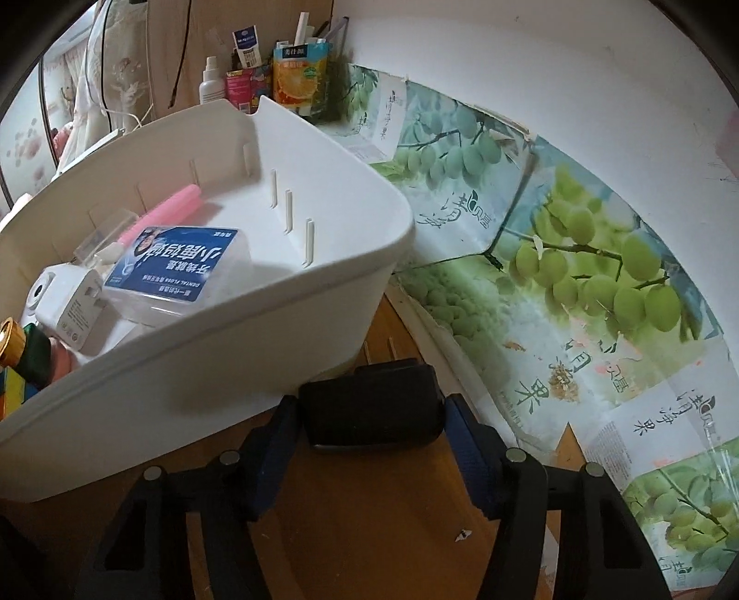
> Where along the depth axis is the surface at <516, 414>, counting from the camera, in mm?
138 mm.
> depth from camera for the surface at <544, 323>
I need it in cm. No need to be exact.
18 cm.
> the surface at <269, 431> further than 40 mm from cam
Yes.
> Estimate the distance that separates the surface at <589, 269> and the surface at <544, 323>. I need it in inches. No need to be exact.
2 in.
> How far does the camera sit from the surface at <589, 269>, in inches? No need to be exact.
5 in.
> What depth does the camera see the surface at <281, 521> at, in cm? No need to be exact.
10 cm.
